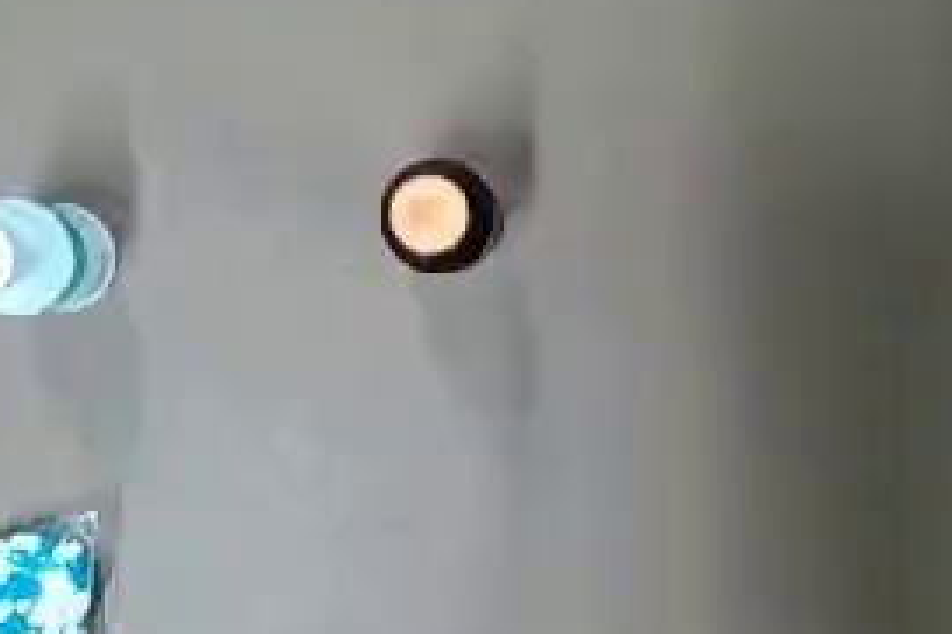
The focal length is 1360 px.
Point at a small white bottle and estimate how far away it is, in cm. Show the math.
Pixel: (19, 257)
Edges: (26, 201), (26, 317)
Apparent size = 317 - 201 = 116 px
Actual size ~ 4.5 cm
Distance = focal length * actual size / apparent size = 1360 * 4.5 / 116 = 52.8 cm
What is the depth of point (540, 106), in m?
0.59
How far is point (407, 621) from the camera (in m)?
0.61
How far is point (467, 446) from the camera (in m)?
0.60
